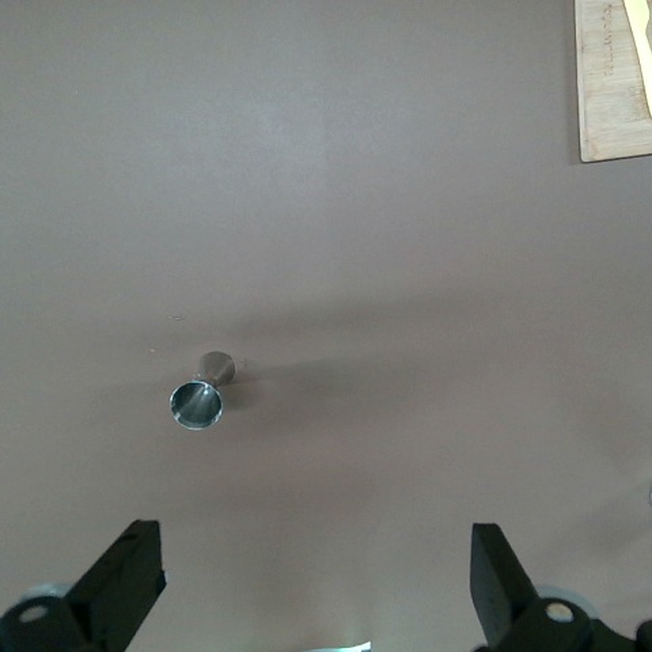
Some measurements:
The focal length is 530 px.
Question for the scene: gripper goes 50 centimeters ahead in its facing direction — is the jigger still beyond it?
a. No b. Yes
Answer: a. No
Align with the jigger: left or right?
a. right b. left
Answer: b. left
